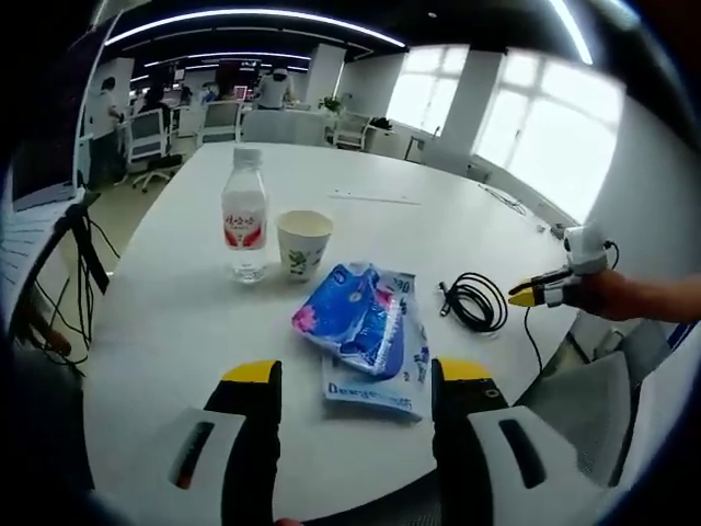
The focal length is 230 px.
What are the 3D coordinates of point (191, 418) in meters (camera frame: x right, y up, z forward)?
(-0.057, -0.054, 0.050)

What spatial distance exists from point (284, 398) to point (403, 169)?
43.42 inches

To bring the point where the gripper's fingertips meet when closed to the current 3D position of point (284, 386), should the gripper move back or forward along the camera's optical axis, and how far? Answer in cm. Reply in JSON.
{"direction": "forward", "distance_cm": 7.2}

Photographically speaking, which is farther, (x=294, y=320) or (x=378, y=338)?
(x=378, y=338)

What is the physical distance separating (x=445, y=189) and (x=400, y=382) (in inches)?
38.51

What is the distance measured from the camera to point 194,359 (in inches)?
7.13

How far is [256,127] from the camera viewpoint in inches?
36.81

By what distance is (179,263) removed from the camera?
270 mm

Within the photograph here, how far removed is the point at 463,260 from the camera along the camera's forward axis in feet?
1.603

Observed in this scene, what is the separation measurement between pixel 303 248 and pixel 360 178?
55.4cm

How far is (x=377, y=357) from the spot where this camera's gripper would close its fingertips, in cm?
12.0

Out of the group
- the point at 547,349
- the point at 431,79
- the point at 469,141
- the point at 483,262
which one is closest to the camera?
the point at 547,349

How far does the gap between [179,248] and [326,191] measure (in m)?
0.400

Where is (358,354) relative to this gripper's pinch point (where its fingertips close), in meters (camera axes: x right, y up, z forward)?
(0.004, -0.044, 0.098)

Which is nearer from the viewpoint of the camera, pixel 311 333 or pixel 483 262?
pixel 311 333

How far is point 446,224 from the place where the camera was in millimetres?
631

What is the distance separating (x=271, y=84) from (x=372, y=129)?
1.654 meters

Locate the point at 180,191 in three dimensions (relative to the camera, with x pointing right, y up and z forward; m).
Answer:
(-0.437, 0.173, 0.426)

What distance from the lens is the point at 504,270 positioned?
512 mm

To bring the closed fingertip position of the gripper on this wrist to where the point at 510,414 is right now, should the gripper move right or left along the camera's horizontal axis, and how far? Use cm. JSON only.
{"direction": "right", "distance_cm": 5.5}

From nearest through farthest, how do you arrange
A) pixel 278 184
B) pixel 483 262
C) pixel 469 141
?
pixel 483 262 < pixel 278 184 < pixel 469 141

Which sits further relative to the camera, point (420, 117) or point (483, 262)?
point (420, 117)

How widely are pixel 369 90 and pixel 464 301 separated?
577.9cm

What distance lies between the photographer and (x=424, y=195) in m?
0.790

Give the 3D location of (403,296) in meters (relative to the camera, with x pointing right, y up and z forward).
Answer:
(0.066, -0.050, 0.325)

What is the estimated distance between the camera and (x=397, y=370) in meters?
0.232

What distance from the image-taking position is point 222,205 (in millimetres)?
213
